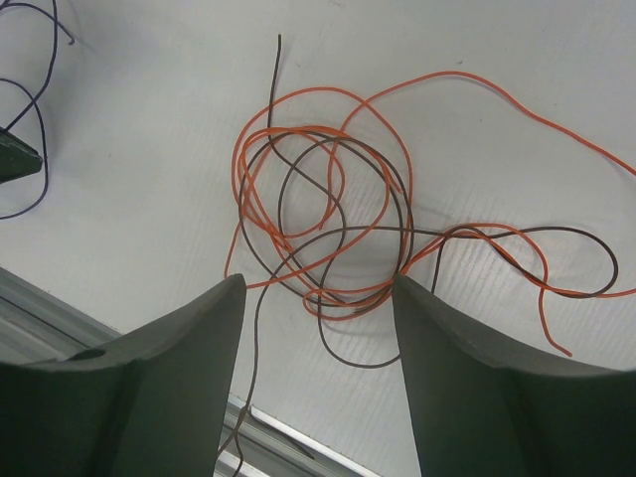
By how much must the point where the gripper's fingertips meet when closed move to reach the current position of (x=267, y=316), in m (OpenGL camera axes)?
(-0.033, -0.032, -0.113)

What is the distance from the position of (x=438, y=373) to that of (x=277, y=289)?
176 mm

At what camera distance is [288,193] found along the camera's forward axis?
25.4 centimetres

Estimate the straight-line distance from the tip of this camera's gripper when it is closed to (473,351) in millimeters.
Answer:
78

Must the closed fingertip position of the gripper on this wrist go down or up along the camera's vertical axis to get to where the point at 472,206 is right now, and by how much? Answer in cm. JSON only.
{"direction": "up", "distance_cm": 4.0}

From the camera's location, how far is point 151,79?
0.269 meters

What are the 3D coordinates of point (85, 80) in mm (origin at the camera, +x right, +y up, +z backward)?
(-170, 119, -280)

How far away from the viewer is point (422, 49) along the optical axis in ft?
0.760

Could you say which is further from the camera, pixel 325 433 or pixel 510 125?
pixel 325 433

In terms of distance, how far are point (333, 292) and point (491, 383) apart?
189mm

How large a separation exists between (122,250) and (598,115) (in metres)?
0.317

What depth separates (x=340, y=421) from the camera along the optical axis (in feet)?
0.844

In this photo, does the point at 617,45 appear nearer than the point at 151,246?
Yes

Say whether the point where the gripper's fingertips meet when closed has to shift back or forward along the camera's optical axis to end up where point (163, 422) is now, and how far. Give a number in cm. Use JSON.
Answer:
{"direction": "back", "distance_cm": 7.4}

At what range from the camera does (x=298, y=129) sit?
0.246m

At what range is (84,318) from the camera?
0.294 m

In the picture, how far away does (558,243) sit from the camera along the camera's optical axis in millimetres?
222

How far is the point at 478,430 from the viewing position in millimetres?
70

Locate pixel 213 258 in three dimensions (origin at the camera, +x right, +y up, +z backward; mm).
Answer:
(-73, -10, -268)

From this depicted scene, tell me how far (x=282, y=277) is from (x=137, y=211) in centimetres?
11.8

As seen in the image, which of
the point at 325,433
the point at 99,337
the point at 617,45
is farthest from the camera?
the point at 99,337

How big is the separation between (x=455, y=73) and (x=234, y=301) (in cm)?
18.9

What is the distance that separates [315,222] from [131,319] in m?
0.157

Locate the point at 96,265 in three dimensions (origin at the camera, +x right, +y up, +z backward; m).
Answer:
(-0.166, -0.017, -0.288)

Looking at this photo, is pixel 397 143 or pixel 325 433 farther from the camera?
pixel 325 433

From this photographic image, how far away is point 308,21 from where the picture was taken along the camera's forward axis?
245 millimetres

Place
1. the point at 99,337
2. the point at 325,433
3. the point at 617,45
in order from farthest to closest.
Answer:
the point at 99,337
the point at 325,433
the point at 617,45
